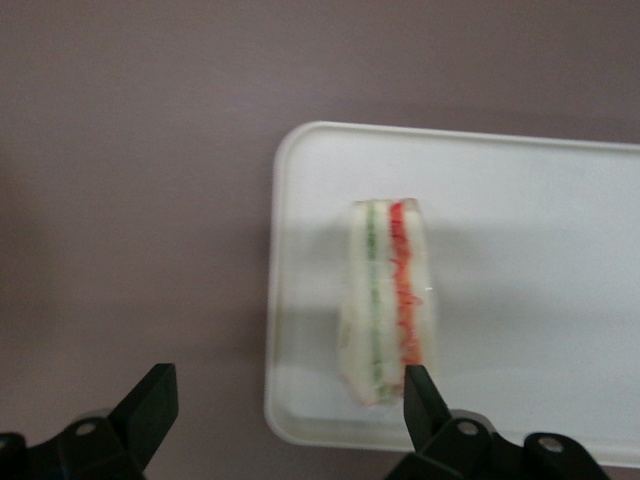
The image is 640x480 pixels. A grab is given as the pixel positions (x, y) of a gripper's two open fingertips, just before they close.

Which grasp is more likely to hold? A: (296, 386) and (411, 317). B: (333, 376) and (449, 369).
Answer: B

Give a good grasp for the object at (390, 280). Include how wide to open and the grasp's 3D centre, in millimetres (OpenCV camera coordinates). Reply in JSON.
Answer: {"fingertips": [[336, 339], [449, 355]], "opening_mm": 72, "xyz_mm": [44, 64, 242]}

